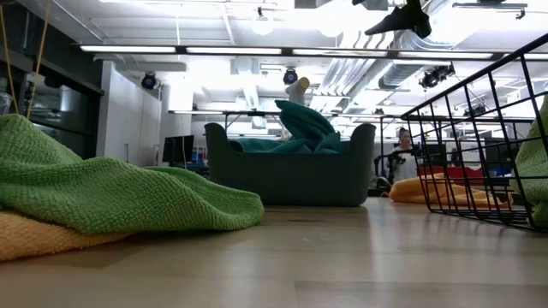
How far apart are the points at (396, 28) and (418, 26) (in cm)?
3.4
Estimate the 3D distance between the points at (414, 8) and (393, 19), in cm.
3.8
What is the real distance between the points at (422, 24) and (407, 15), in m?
0.030
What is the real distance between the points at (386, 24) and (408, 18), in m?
0.034
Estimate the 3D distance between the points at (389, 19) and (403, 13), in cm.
2.4
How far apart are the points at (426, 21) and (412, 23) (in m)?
0.025
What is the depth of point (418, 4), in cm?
46.8
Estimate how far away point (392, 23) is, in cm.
47.2
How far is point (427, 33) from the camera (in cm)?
48.2
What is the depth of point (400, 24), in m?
0.469
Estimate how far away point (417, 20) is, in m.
0.489
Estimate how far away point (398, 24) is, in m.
0.469
